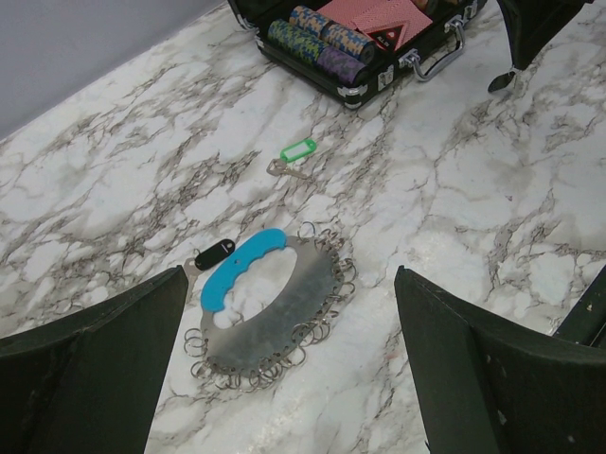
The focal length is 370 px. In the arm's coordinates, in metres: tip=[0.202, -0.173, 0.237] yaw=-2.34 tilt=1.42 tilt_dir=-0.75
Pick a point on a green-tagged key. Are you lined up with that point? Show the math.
Green-tagged key: pixel (306, 147)
Going straight down, the gripper lands at: (331, 376)
Gap right in the picture ≈ -0.021 m
Gap up in the picture ≈ 0.276 m
Picture right, in the arm's axes = (cos(yaw), sin(yaw)) = (cos(-2.34), sin(-2.34)) = (-0.696, -0.718)
Picture up, in the arm's axes = (-sin(yaw), cos(yaw)) = (0.718, -0.696)
Move = gap right × picture right + gap up × picture up = -0.021 × (-0.696, -0.718) + 0.276 × (0.718, -0.696) = (0.213, -0.177) m
Goal = tip + move = (0.202, -0.173) + (0.213, -0.177) = (0.415, -0.350) m
Length of the move = √(0.213² + (-0.177)²) = 0.277 m
Lined up (within 0.02 m)? 0.277 ≥ 0.02, so no
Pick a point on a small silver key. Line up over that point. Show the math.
Small silver key: pixel (276, 167)
Going straight down, the gripper lands at: (331, 376)
Gap right in the picture ≈ -0.058 m
Gap up in the picture ≈ 0.247 m
Picture right, in the arm's axes = (cos(yaw), sin(yaw)) = (cos(-2.34), sin(-2.34)) = (-0.696, -0.718)
Picture up, in the arm's axes = (-sin(yaw), cos(yaw)) = (0.718, -0.696)
Move = gap right × picture right + gap up × picture up = -0.058 × (-0.696, -0.718) + 0.247 × (0.718, -0.696) = (0.218, -0.130) m
Goal = tip + move = (0.202, -0.173) + (0.218, -0.130) = (0.420, -0.303) m
Length of the move = √(0.218² + (-0.130)²) = 0.254 m
Already lined up (within 0.02 m)? 0.254 ≥ 0.02, so no
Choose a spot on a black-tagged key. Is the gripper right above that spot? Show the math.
Black-tagged key: pixel (218, 253)
Going straight down, the gripper lands at: (331, 376)
Gap right in the picture ≈ -0.121 m
Gap up in the picture ≈ 0.132 m
Picture right, in the arm's axes = (cos(yaw), sin(yaw)) = (cos(-2.34), sin(-2.34)) = (-0.696, -0.718)
Picture up, in the arm's axes = (-sin(yaw), cos(yaw)) = (0.718, -0.696)
Move = gap right × picture right + gap up × picture up = -0.121 × (-0.696, -0.718) + 0.132 × (0.718, -0.696) = (0.179, -0.005) m
Goal = tip + move = (0.202, -0.173) + (0.179, -0.005) = (0.381, -0.178) m
Length of the move = √(0.179² + (-0.005)²) = 0.179 m
Lined up (within 0.02 m)? 0.179 ≥ 0.02, so no
